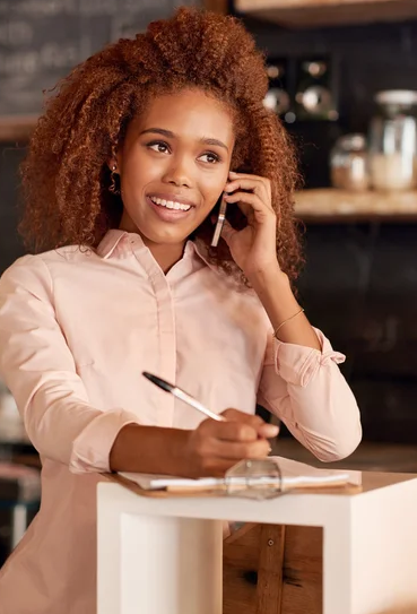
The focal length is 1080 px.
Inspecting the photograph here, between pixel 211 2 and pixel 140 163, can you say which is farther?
pixel 211 2

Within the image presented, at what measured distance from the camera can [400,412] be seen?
9.67ft

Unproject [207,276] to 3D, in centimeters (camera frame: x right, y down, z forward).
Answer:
(0, -4, 147)

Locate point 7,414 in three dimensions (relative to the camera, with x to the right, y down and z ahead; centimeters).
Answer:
(-60, 32, 321)

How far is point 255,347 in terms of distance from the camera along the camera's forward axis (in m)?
1.44

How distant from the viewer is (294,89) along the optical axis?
2969 mm

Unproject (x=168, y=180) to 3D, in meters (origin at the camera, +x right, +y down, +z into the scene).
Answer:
(-0.05, -0.16, 1.35)

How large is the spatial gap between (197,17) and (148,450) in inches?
25.8

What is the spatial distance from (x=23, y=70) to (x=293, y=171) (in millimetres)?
2048

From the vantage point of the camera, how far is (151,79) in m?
1.40

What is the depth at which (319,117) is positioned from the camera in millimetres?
2936

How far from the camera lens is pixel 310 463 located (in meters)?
2.80

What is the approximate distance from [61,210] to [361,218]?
162 cm

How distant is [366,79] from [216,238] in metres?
1.69

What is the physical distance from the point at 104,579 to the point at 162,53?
708 millimetres

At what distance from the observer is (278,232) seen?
1.54m

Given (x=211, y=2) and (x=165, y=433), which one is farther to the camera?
(x=211, y=2)

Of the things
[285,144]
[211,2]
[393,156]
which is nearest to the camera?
[285,144]

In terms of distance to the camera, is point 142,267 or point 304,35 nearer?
point 142,267

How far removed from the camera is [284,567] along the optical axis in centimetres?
116

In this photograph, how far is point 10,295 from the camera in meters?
1.32

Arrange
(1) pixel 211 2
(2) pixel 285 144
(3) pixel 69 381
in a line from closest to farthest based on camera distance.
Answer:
(3) pixel 69 381 < (2) pixel 285 144 < (1) pixel 211 2

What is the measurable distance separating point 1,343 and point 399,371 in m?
1.82
